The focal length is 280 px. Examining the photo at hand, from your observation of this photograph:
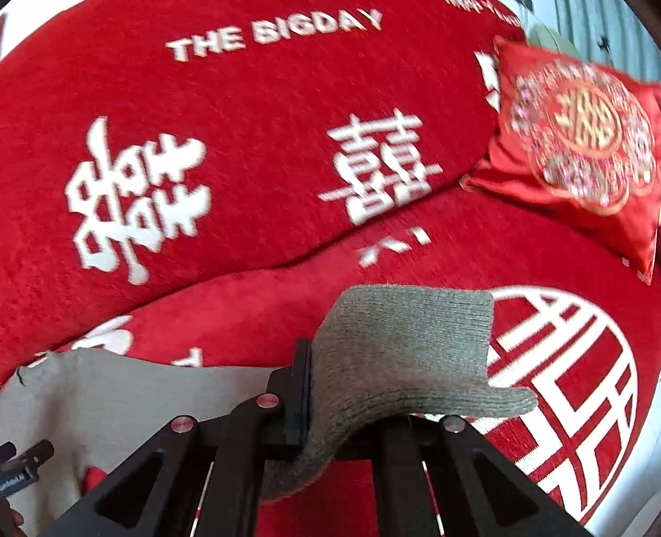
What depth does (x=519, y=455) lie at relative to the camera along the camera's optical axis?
14.4cm

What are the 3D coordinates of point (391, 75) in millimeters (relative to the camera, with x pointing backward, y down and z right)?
(-329, -284, 94)

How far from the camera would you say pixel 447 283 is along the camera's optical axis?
0.29 m

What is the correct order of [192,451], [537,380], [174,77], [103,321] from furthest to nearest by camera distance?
[103,321] > [174,77] > [537,380] > [192,451]

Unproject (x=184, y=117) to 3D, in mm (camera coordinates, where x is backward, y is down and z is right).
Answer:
(-258, -180, -168)

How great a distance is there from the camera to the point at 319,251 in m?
0.39

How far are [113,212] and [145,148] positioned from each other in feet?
0.28

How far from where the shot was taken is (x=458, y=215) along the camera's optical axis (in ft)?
1.27

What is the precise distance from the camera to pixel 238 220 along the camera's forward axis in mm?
323

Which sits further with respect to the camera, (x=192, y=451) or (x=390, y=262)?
(x=390, y=262)

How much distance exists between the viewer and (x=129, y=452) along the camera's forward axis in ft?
0.52

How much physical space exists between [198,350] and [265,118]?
11.11 inches

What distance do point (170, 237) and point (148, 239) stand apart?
29mm

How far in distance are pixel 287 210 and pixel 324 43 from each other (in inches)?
9.76

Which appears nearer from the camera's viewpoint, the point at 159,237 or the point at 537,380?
the point at 537,380

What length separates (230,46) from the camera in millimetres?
250

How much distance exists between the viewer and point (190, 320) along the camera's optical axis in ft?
1.00

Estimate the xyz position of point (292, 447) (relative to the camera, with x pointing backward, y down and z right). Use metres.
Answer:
(-0.065, 0.050, -0.010)

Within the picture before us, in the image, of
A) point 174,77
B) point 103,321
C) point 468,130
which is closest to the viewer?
point 174,77

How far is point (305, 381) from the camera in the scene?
88mm

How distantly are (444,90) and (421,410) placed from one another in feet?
1.54

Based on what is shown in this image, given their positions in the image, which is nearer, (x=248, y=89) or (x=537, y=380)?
(x=537, y=380)

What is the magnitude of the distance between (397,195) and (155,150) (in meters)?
0.32
